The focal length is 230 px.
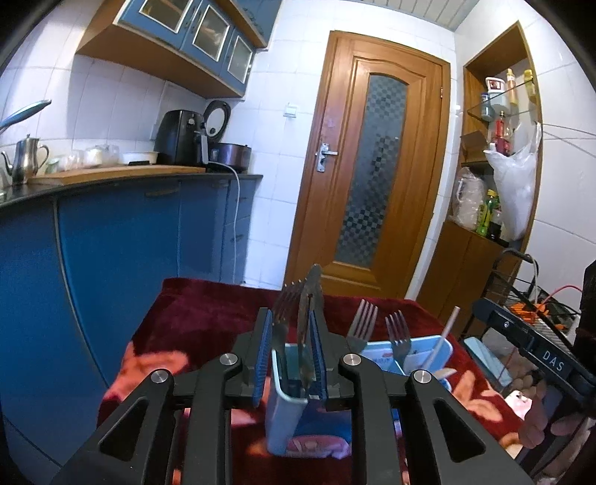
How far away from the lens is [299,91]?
3.948 ft

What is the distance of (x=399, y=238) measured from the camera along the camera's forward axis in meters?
1.369

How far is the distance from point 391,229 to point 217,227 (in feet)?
3.397

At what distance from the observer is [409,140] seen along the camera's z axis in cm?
116.5

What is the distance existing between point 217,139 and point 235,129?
5.53 inches

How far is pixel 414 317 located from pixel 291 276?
1157mm

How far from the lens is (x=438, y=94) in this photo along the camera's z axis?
1.003 meters

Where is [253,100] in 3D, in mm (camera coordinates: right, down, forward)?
(-260, -1030, 1266)

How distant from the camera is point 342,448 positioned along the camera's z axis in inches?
5.90

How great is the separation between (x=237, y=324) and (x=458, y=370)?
1.309ft

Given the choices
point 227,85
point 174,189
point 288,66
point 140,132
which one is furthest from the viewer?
point 288,66

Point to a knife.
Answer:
(310, 298)

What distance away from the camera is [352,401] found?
64 millimetres

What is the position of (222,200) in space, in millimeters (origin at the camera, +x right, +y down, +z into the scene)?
(-339, -261, 1052)

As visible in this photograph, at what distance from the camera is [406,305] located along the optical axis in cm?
50.3

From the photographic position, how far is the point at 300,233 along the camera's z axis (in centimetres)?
147.3

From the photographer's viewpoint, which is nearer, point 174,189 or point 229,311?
point 229,311

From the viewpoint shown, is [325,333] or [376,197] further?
[376,197]

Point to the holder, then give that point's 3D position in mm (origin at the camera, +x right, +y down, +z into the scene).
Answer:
(287, 422), at (-4, 123, 138)
